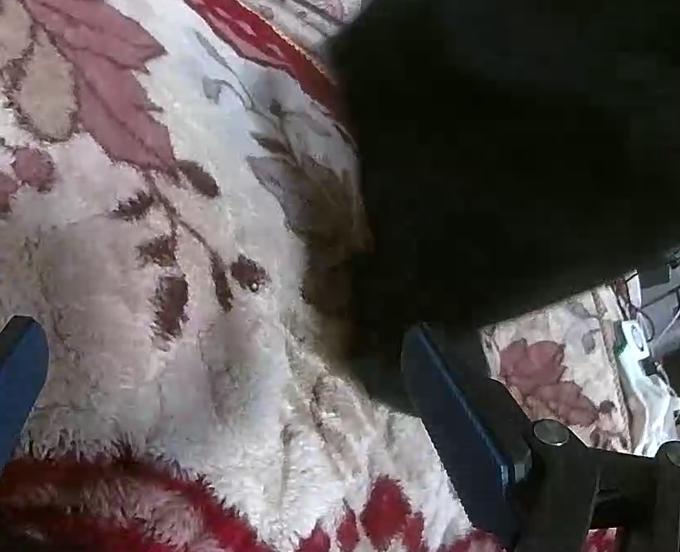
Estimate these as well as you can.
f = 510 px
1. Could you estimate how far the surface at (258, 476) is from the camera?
189 mm
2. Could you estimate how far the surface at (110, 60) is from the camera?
201 mm
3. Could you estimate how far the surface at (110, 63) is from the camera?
200 mm
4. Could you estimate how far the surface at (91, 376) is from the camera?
143 mm
